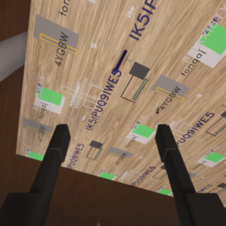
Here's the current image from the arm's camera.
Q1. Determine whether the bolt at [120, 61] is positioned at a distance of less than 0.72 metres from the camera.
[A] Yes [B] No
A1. A

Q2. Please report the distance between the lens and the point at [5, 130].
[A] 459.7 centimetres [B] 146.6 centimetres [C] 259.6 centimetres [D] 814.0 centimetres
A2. B

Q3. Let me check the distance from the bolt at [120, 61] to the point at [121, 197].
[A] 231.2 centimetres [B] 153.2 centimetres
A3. A

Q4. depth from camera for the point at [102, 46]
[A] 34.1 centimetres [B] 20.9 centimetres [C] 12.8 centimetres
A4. A

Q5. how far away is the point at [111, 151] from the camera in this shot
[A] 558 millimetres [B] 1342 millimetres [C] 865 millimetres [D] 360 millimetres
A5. A

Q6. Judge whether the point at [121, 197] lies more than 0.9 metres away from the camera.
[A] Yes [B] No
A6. A

